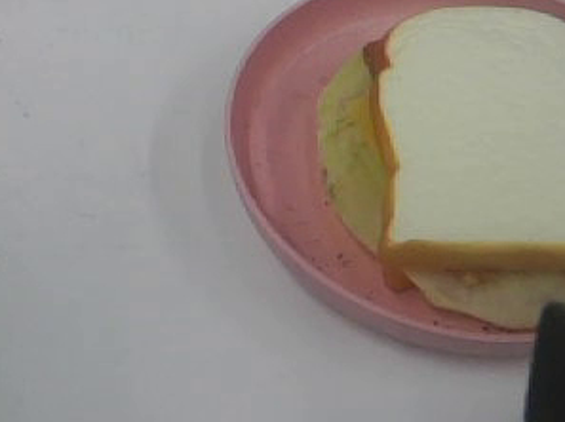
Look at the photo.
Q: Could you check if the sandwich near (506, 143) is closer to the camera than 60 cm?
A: Yep.
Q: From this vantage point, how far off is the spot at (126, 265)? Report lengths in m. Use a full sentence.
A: The spot at (126, 265) appears at a camera distance of 0.40 m.
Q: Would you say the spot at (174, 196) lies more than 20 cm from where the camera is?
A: Yep.
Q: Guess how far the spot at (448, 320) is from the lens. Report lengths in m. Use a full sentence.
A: The estimated depth of the spot at (448, 320) from the camera is 0.39 m.
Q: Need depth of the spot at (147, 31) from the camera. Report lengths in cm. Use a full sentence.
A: Along the camera's viewing axis, the spot at (147, 31) is 49 cm out.
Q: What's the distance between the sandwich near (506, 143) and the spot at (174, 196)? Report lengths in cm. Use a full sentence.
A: The segment joining the sandwich near (506, 143) and the spot at (174, 196) has a length of 15 cm.
